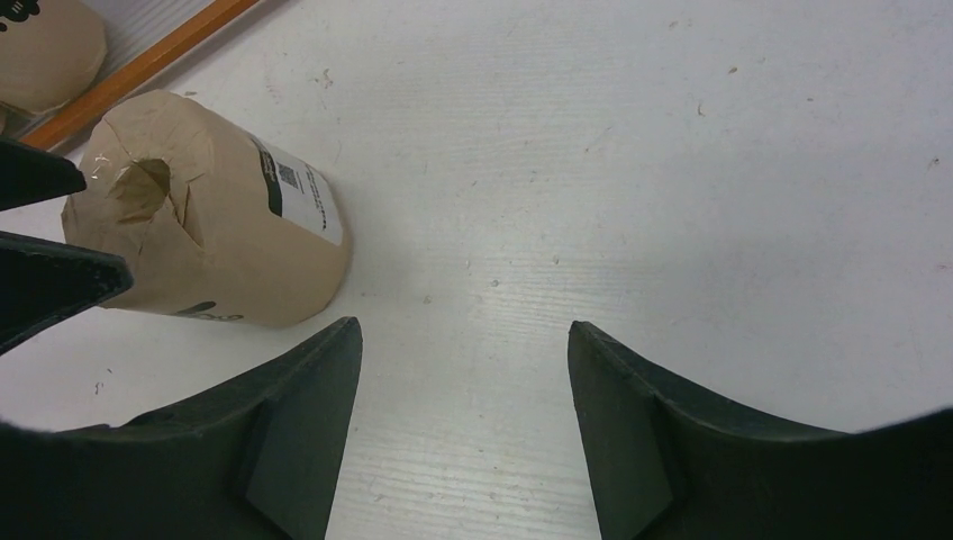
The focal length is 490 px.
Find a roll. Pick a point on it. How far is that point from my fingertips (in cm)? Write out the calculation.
Where the fingertips would meet: at (463, 329), depth ≈ 14.9 cm
Roll: at (212, 208), depth ≈ 21.6 cm
Ahead = object depth - fingertip depth = 21.6 - 14.9 = 6.7 cm
Right of the fingertips ≈ -11.3 cm
Down from the fingertips ≈ -4.5 cm
Total distance = √(ahead² + right² + down²) = √(6.7² + (-11.3)² + (-4.5)²) = 13.9 cm
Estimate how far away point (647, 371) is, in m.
0.100
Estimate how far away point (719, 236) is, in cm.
25.8
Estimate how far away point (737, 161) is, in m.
0.263
